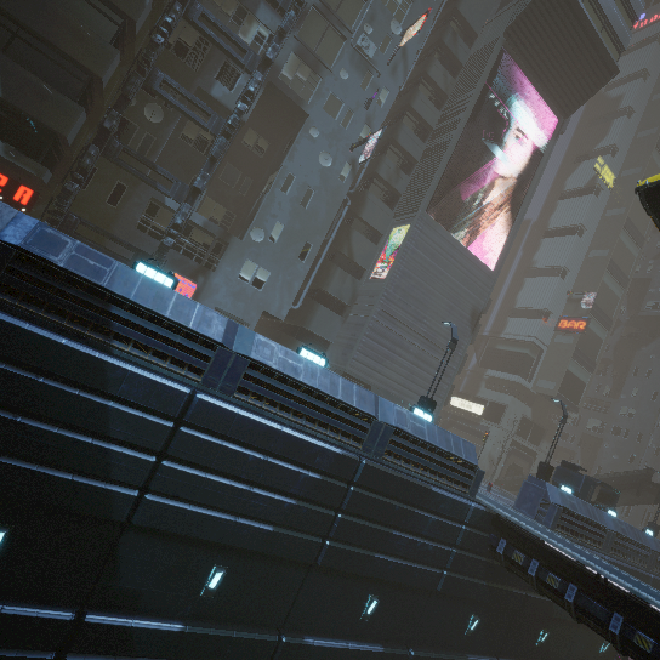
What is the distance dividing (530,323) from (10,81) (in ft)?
170

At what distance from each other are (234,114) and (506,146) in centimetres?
3409

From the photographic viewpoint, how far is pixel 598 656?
22.4 m

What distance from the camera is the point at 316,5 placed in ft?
77.2

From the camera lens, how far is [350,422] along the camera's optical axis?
13.2 metres

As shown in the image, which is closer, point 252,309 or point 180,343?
point 180,343

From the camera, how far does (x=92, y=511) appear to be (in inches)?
357

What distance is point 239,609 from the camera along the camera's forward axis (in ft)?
37.4

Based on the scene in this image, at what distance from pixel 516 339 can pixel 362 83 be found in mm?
36633

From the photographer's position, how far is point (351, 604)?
13.4 meters

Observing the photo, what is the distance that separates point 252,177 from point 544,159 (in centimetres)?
2380

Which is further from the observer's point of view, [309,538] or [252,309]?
[252,309]

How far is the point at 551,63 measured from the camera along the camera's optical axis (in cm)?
3059

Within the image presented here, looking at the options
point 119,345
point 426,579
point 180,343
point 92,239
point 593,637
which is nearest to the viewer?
point 119,345

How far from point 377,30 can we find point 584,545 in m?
32.9

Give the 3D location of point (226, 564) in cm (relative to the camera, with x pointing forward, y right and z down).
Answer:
(1107, -302, 680)

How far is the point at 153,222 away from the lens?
2042 centimetres

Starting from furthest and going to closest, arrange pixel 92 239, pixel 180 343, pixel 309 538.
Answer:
pixel 92 239
pixel 309 538
pixel 180 343

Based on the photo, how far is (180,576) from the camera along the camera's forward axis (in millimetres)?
10451

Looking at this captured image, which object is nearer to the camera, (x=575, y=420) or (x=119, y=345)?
(x=119, y=345)

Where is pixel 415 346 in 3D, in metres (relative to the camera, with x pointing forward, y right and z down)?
(28.02, 6.05, 1.17)

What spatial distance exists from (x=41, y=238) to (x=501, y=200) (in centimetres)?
3508

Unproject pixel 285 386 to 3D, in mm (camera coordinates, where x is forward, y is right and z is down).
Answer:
(11750, -1370, 1714)
